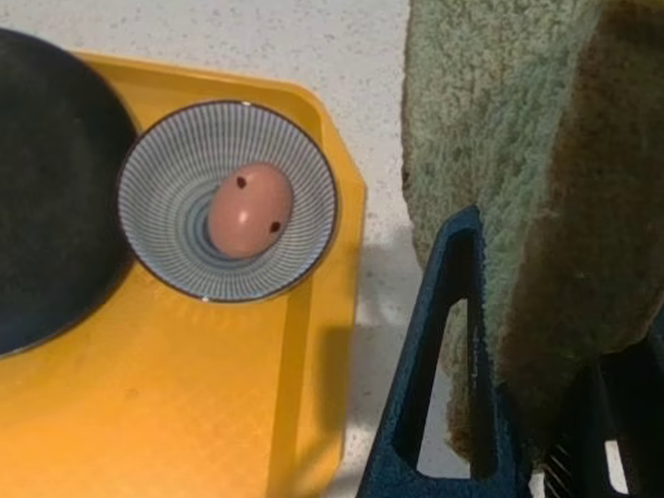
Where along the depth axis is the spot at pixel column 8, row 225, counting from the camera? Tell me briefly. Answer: 0.472 metres or so.
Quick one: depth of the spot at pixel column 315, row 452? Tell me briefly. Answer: The depth is 0.451 metres.
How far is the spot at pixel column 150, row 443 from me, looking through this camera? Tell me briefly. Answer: Looks like 0.462 metres.
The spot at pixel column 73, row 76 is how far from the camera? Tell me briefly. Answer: Maybe 0.485 metres.
